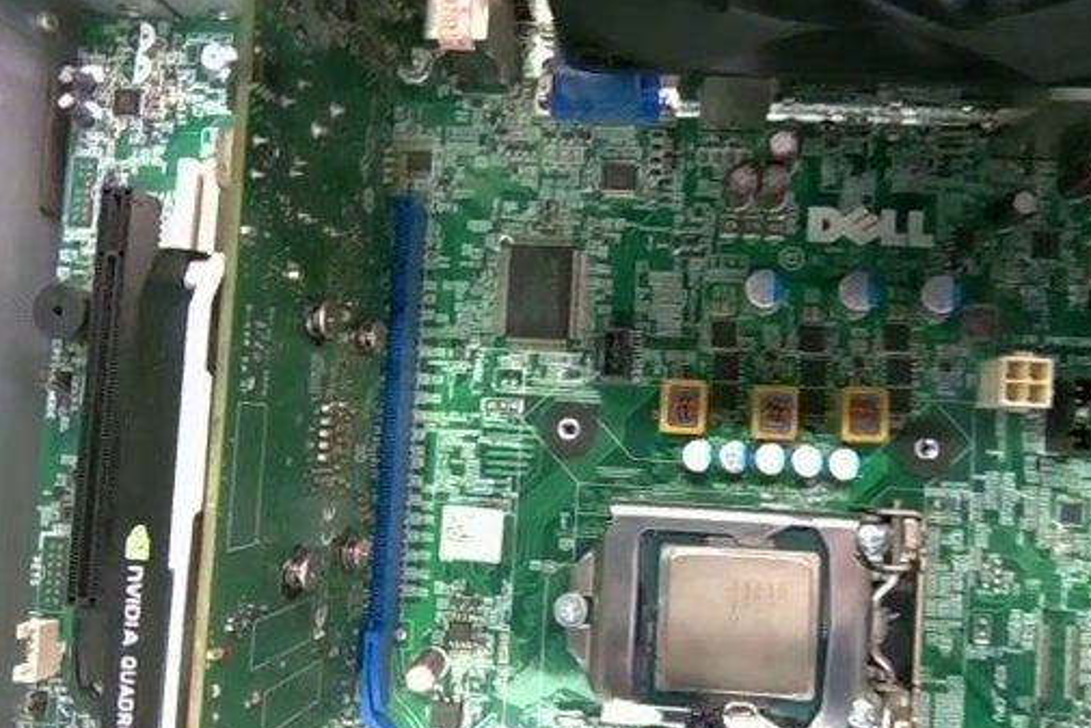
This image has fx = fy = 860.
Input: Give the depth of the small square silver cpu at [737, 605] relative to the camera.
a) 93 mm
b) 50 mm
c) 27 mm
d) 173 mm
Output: d
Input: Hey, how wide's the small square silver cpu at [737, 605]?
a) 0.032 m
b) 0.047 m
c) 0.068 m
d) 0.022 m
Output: a
